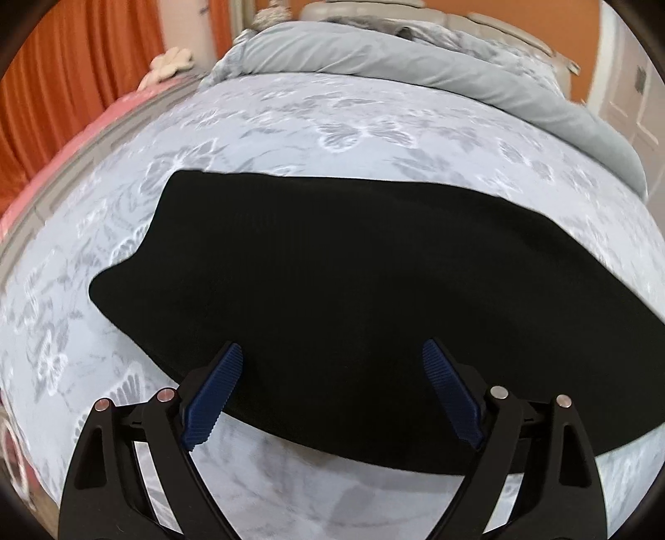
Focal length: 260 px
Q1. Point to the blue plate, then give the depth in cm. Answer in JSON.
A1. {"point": null, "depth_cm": null}

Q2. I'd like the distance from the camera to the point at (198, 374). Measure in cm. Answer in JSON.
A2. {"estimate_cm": 8.3}

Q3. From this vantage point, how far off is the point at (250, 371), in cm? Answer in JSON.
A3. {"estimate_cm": 12.9}

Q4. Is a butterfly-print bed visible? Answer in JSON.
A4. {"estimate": true}

